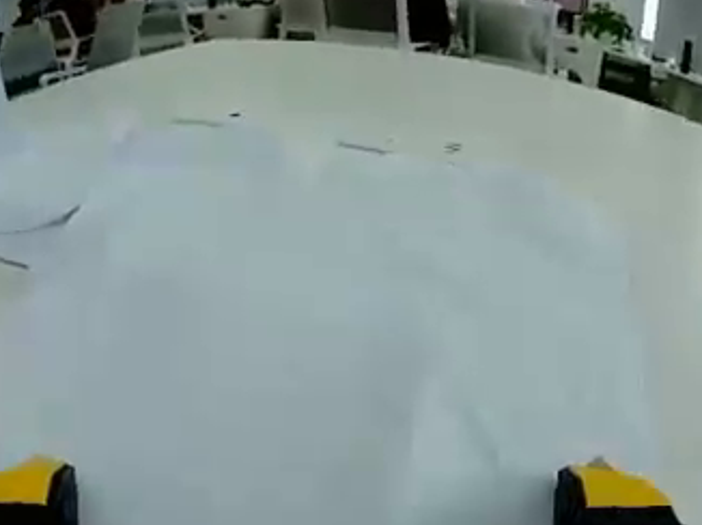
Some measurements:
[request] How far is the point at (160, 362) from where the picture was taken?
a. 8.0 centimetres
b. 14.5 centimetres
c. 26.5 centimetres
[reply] b. 14.5 centimetres
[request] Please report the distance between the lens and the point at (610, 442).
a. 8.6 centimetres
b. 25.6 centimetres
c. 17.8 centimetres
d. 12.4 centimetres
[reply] d. 12.4 centimetres
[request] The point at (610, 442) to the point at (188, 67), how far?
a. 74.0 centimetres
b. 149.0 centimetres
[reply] a. 74.0 centimetres
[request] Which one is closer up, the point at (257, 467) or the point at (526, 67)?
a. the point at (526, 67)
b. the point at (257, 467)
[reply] b. the point at (257, 467)
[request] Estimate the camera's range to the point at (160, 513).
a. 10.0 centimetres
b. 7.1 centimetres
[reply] a. 10.0 centimetres
